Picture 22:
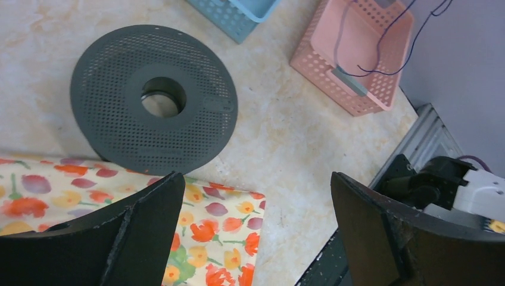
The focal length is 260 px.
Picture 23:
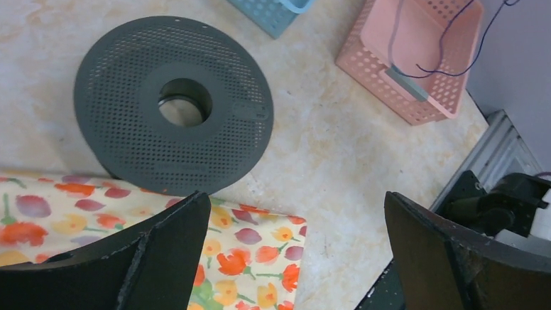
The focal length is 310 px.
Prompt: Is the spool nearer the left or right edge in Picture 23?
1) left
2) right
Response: 1

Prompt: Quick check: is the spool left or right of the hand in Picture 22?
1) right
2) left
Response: 2

